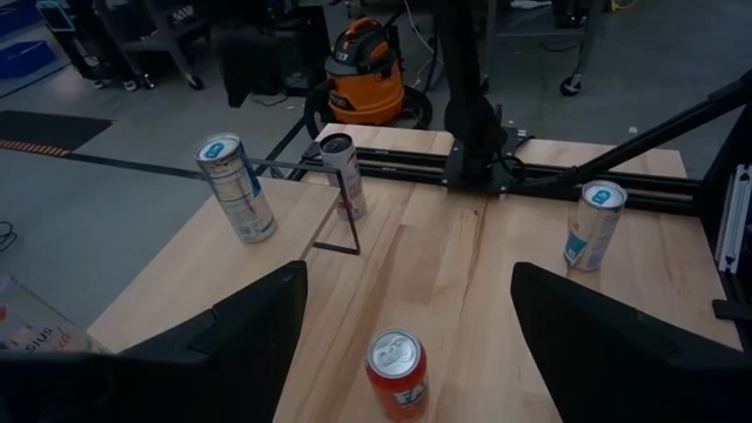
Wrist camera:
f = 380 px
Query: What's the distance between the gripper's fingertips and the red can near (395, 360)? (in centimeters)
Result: about 30 centimeters
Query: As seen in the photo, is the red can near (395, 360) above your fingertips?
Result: no
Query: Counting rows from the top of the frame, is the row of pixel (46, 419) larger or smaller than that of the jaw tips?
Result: larger
